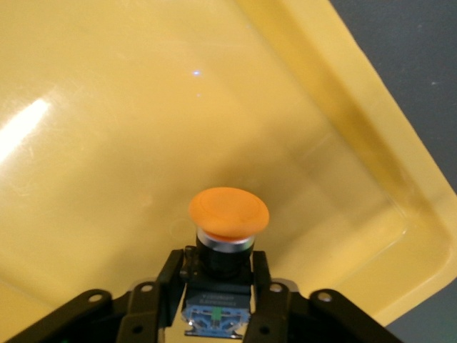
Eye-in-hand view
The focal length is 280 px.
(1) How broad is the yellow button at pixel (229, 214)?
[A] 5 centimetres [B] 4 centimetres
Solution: B
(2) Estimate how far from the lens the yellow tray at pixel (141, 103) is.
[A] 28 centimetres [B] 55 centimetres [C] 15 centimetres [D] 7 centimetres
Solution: C
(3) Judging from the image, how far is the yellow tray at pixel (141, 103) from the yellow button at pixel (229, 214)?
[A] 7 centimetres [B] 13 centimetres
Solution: A
